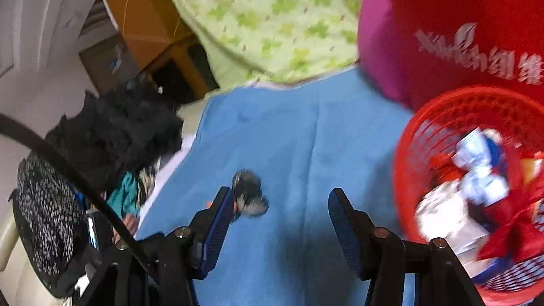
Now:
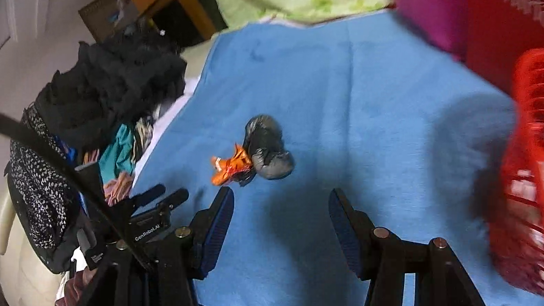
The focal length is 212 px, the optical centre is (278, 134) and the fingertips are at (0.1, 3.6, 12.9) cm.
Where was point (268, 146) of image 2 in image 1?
[249, 193]
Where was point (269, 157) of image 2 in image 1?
[249, 200]
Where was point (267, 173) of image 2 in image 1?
[248, 211]
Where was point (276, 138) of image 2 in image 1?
[256, 188]
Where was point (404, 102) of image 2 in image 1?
[354, 153]
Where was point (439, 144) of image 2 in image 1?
[378, 187]
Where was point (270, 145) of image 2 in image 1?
[250, 193]
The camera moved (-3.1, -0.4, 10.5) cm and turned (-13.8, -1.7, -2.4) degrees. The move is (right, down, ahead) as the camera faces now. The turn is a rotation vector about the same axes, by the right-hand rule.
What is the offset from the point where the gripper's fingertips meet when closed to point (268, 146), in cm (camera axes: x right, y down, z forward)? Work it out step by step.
Same point in image 1: (249, 193)
Lens distortion: too large to triangulate
Depth by eye ≈ 27.6 cm
Right of the camera = (x − centre x) × depth ÷ focal length = (268 − 278) × 27.6 ÷ 212 = -1.3 cm
Down from the camera = (y − centre y) × depth ÷ focal length = (146 − 134) × 27.6 ÷ 212 = 1.6 cm
Offset = (right, down, depth) − fingertips = (-1.3, 1.6, 27.6) − (0.1, 3.6, 12.9) = (-1.4, -2.0, 14.7) cm
If I closed now, would that point be between the fingertips? no
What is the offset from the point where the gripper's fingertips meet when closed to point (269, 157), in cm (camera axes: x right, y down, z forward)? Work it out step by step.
Same point in image 1: (249, 200)
Lens distortion: too large to triangulate
Depth by eye ≈ 26.6 cm
Right of the camera = (x − centre x) × depth ÷ focal length = (269 − 278) × 26.6 ÷ 212 = -1.1 cm
Down from the camera = (y − centre y) × depth ÷ focal length = (157 − 134) × 26.6 ÷ 212 = 2.9 cm
Offset = (right, down, depth) − fingertips = (-1.1, 2.9, 26.6) − (0.1, 3.6, 12.9) = (-1.2, -0.7, 13.7) cm
If I closed now, would that point be between the fingertips? no
